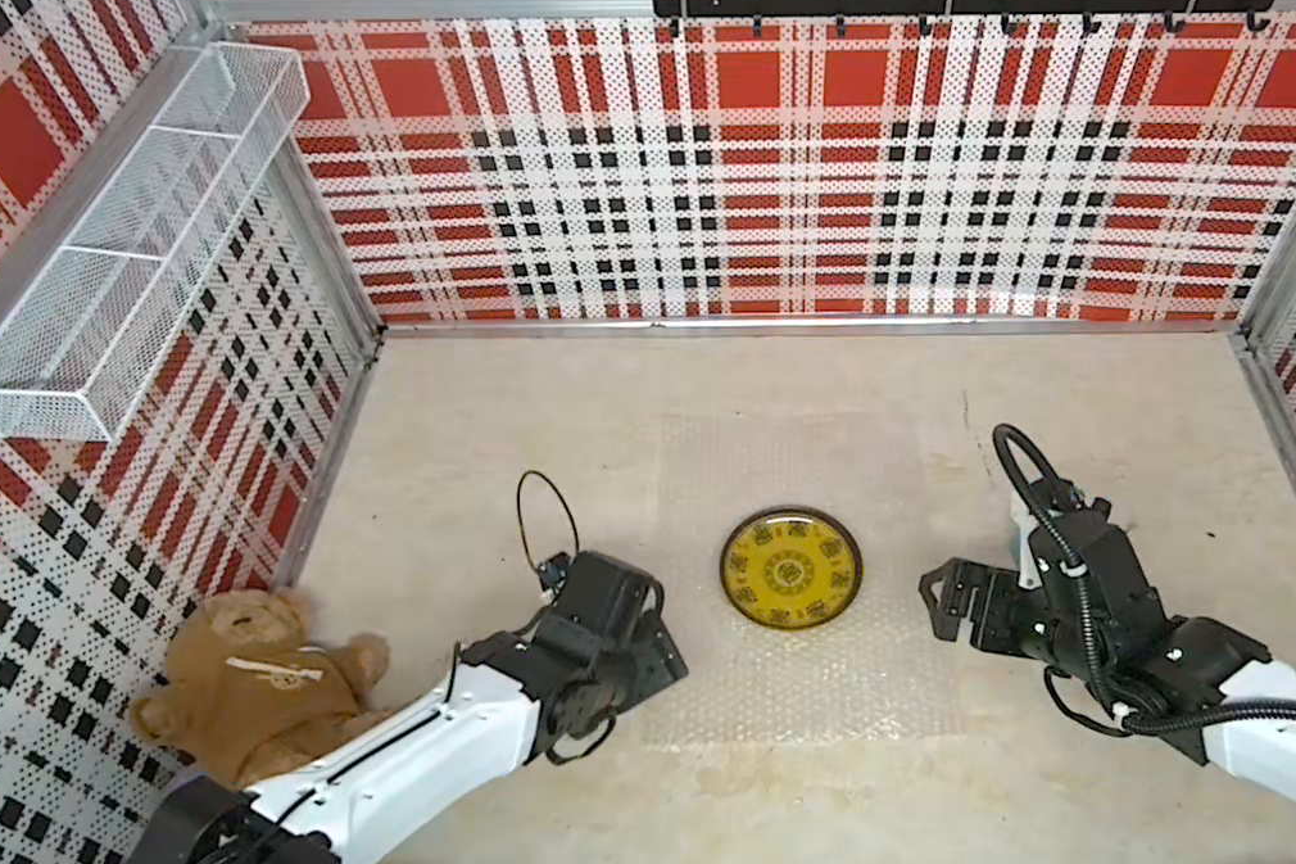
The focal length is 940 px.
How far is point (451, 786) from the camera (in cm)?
54.7
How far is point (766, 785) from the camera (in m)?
0.864
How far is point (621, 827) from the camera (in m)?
0.844
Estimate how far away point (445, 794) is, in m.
0.542
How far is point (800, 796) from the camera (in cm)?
85.6
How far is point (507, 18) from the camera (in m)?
0.954
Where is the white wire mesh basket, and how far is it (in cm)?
(59, 365), 69.1 cm
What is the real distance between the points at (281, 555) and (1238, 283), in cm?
122.9
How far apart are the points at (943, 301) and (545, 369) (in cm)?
53.7
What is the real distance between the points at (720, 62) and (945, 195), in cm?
32.6
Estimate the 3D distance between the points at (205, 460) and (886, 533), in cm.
70.8
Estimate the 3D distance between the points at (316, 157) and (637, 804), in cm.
79.0
